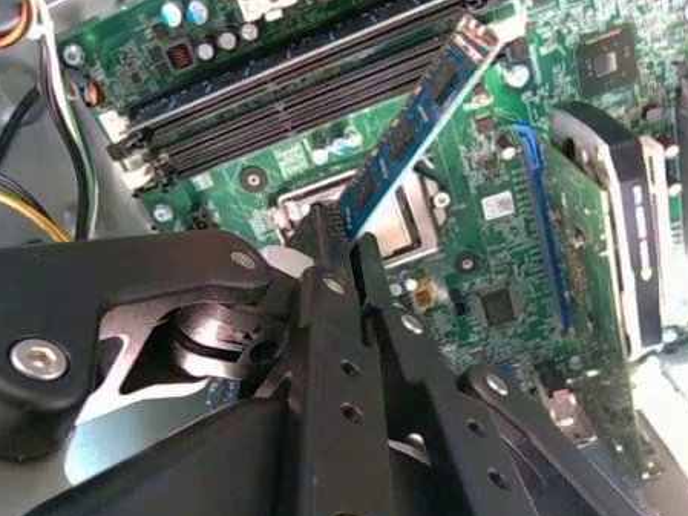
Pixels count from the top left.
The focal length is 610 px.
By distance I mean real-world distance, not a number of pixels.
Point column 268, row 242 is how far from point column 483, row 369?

16.6 cm

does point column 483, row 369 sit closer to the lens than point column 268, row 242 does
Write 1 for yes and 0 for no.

1

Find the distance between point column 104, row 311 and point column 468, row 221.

21.5 cm

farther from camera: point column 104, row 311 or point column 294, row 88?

Point column 294, row 88

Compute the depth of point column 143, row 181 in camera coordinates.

24.0 cm

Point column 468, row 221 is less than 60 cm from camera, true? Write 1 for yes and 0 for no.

1

